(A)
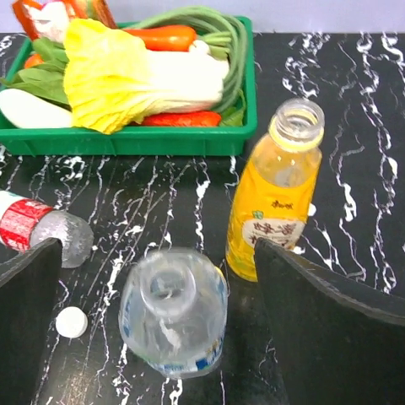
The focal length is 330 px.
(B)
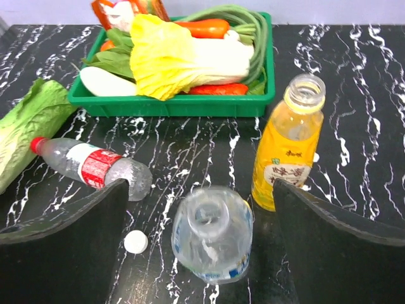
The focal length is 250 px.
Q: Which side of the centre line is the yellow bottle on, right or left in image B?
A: right
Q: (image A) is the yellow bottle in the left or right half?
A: right
